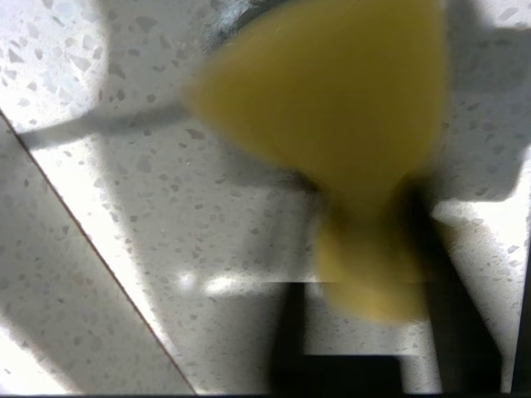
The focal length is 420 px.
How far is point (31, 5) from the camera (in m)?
0.10
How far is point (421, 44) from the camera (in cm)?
9.4
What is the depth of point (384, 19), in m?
0.09
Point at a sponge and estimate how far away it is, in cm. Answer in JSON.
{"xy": [317, 90], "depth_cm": 9.6}
